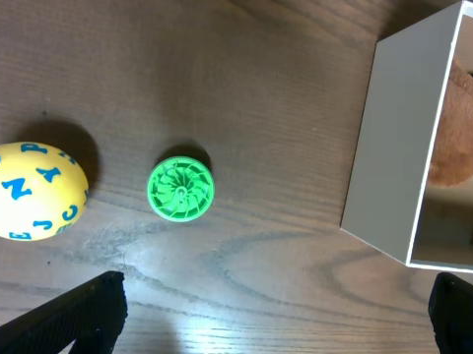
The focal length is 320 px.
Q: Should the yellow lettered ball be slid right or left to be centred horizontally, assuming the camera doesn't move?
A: right
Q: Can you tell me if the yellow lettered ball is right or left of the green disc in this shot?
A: left
